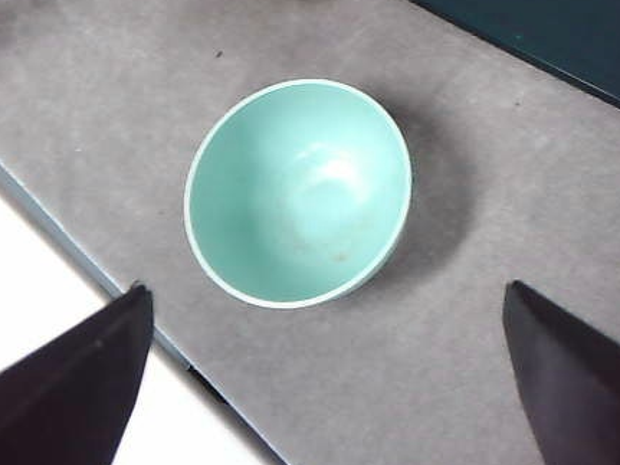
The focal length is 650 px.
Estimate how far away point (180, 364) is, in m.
0.372
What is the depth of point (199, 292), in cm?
38.1
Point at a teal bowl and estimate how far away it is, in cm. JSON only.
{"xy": [298, 186], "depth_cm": 38.3}
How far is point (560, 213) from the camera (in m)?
0.337
